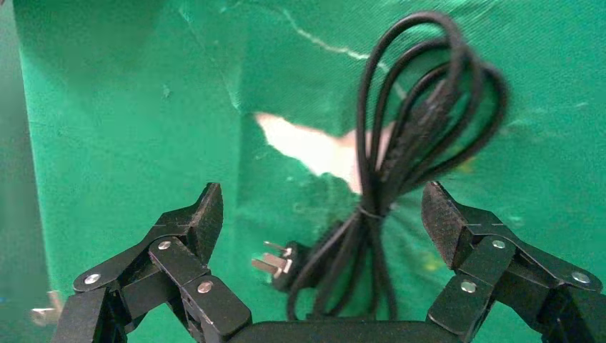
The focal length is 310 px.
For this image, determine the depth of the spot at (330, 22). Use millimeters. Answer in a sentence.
In this image, the depth of the spot at (330, 22) is roughly 178mm.
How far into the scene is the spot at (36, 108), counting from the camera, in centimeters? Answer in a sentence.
Along the camera's viewing axis, the spot at (36, 108) is 29.5cm out.
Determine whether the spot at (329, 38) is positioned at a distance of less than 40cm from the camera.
Yes
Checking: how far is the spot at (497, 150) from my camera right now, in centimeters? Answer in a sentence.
From where the picture was taken, the spot at (497, 150) is about 16.7cm away.
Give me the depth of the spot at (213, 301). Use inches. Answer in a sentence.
From the lens, the spot at (213, 301) is about 3.2in away.
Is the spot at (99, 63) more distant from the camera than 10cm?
Yes
